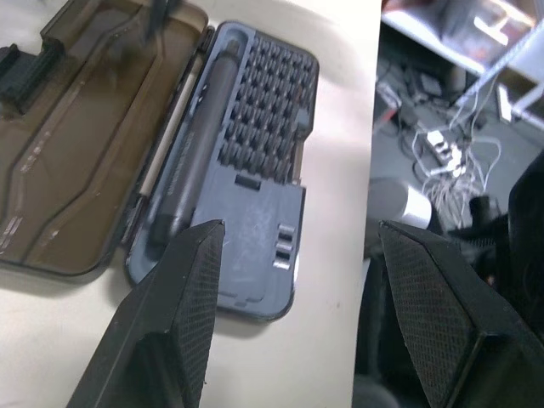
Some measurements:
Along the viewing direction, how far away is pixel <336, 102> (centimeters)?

26.1

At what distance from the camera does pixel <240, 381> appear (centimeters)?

15.0

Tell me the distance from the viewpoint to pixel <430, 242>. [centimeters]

7.7

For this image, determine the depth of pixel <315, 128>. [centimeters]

24.0

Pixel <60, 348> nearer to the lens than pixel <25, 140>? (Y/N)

Y

